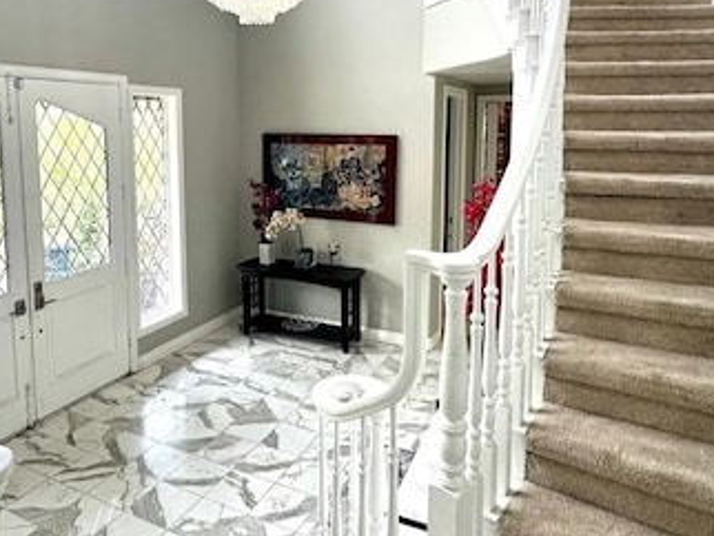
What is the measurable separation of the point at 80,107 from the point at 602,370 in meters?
3.23

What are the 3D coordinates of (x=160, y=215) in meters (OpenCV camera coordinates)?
(-1.61, -0.44, 4.44)

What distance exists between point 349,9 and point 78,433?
3.67m

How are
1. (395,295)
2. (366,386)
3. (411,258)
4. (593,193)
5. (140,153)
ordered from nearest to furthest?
(411,258)
(366,386)
(593,193)
(140,153)
(395,295)

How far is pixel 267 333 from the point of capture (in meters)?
5.08

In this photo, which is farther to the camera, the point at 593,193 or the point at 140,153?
the point at 140,153

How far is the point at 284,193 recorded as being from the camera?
5.01m

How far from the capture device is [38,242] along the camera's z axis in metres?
3.30

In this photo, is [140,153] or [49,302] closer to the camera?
[49,302]

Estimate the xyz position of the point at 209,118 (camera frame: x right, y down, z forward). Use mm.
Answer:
(-1292, -1306, 4651)

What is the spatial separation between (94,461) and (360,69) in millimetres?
3379

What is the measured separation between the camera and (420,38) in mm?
4320

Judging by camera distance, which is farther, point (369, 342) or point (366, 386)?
point (369, 342)

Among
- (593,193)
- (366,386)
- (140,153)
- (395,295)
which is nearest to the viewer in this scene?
(366,386)

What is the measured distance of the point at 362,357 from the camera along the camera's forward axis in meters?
4.67

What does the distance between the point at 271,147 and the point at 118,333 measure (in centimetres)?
206

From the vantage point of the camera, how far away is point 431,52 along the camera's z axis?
4244mm

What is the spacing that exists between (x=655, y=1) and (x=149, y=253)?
3.92 metres

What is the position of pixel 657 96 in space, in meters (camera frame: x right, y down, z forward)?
(1.40, -0.84, 2.79)

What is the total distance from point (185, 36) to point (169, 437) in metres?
2.95

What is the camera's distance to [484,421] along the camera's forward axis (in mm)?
1695

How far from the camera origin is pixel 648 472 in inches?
67.9

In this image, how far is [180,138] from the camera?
14.3 feet
